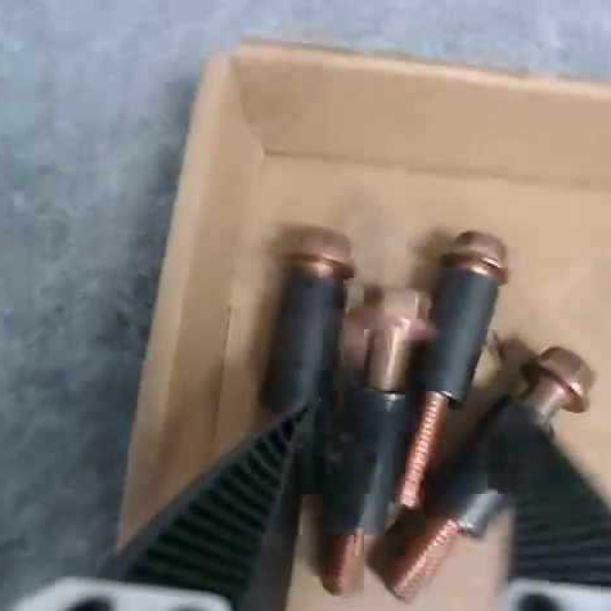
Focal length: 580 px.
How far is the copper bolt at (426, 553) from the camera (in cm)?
13.9
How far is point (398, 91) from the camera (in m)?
0.150
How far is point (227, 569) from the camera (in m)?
0.081
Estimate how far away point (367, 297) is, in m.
0.167
